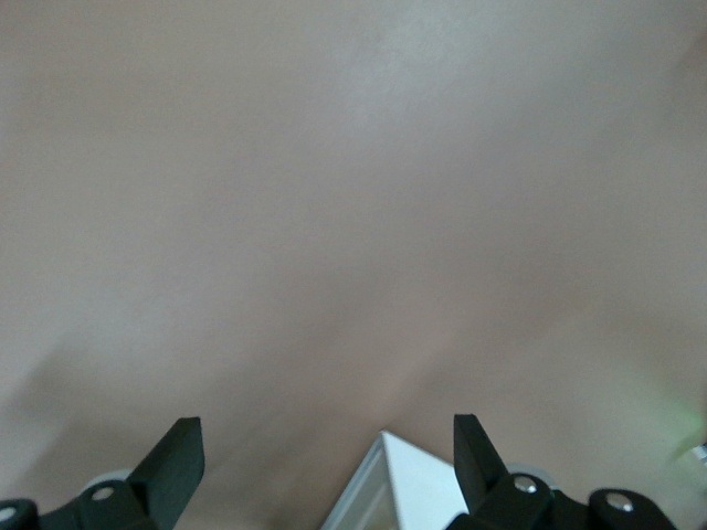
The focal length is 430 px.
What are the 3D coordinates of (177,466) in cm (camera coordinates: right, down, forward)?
(-5.4, 6.1, 12.8)

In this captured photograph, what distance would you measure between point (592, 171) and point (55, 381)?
699 mm

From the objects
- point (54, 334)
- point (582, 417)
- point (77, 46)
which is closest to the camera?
point (77, 46)

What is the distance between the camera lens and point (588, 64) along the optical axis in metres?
0.48

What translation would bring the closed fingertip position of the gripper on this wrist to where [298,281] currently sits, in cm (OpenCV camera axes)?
(-5.8, -4.3, 34.8)

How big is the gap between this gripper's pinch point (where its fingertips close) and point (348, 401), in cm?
39.5

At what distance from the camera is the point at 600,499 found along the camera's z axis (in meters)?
0.10

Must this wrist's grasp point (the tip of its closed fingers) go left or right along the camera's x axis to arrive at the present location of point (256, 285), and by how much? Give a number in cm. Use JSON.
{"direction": "left", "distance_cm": 10.8}

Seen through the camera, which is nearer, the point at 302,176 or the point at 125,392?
the point at 302,176

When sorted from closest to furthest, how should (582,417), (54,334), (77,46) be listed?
(77,46), (54,334), (582,417)

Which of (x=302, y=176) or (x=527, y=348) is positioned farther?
(x=527, y=348)

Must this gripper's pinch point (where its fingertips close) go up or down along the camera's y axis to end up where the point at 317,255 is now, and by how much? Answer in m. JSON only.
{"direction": "up", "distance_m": 0.073}

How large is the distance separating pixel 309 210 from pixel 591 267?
0.35 meters

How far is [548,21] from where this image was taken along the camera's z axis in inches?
18.39

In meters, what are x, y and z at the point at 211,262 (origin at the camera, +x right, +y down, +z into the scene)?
(-0.171, -0.005, 0.504)

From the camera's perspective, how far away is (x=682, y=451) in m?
0.58

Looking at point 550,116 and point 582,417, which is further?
point 582,417

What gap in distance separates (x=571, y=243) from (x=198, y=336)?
467 millimetres

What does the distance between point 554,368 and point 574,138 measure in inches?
11.19

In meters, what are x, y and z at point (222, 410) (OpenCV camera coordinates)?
(-0.169, 0.182, 0.539)

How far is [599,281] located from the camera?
1.724ft

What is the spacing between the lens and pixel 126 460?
1.798 feet

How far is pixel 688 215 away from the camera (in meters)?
0.51

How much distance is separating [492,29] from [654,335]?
1.400 feet

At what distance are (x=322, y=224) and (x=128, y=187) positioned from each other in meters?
0.22

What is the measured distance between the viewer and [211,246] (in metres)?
0.50

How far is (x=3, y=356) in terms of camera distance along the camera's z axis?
51.7cm
